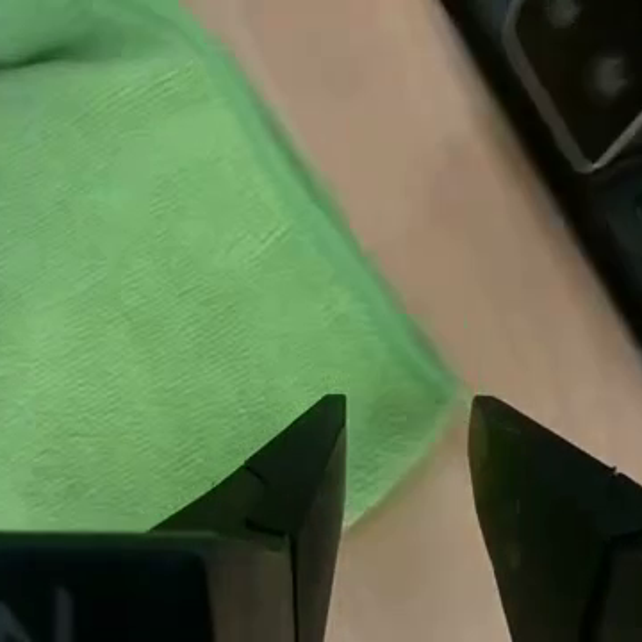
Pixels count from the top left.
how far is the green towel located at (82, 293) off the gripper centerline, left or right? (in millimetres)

75 millimeters to the left

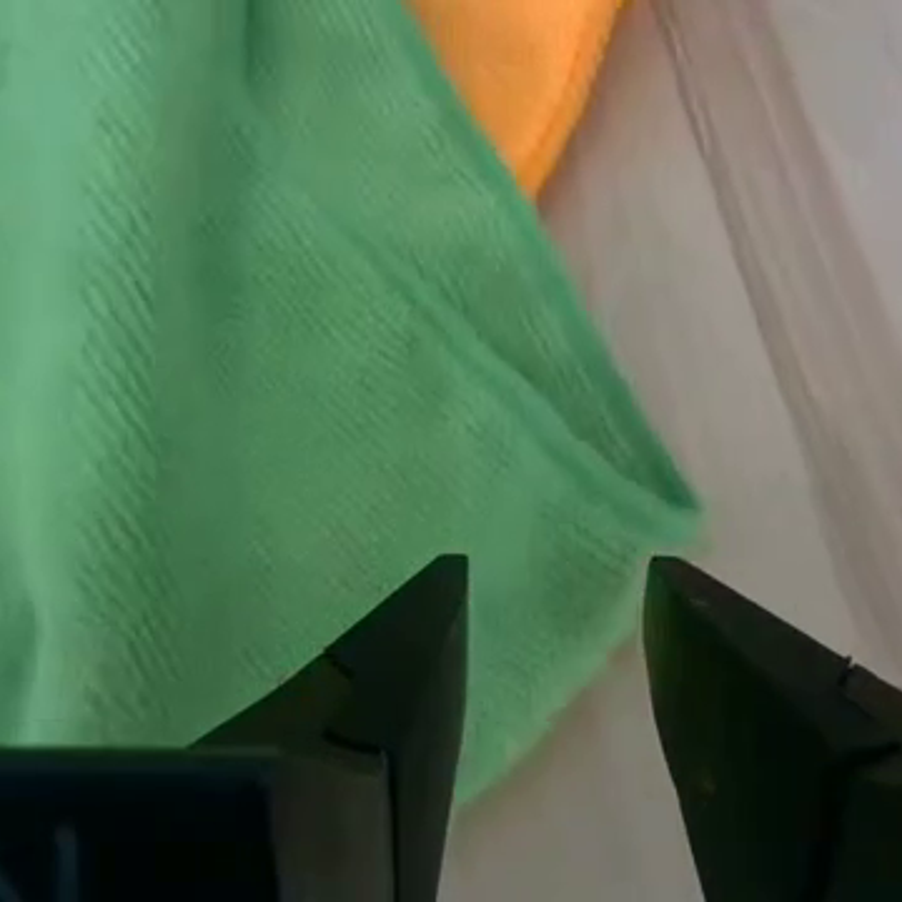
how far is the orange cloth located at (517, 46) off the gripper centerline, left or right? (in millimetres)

4 millimeters to the left

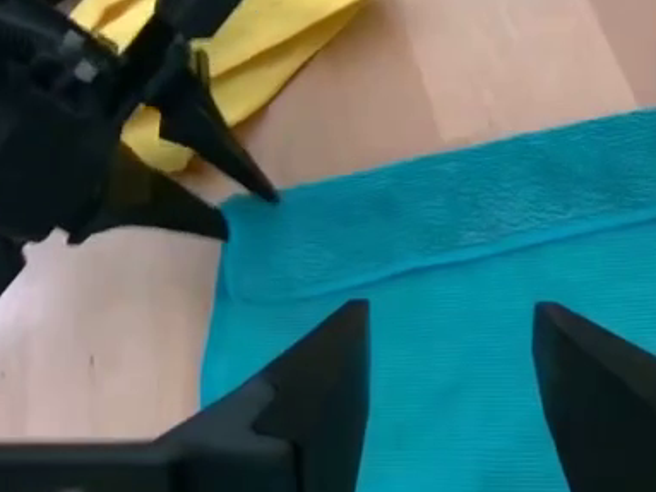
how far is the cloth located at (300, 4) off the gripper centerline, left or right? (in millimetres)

71 millimeters to the left

